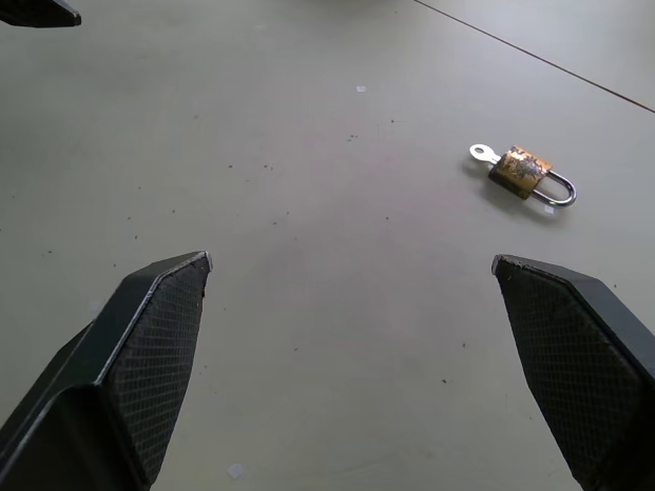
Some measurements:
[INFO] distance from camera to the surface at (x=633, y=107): 9.9 inches.
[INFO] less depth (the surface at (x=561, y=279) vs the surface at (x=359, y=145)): The surface at (x=561, y=279).
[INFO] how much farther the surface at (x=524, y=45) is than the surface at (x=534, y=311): 8.1 inches.
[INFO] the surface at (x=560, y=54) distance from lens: 11.1 inches.
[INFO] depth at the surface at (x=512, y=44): 11.5 inches.
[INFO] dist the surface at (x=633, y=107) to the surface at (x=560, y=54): 2.4 inches.
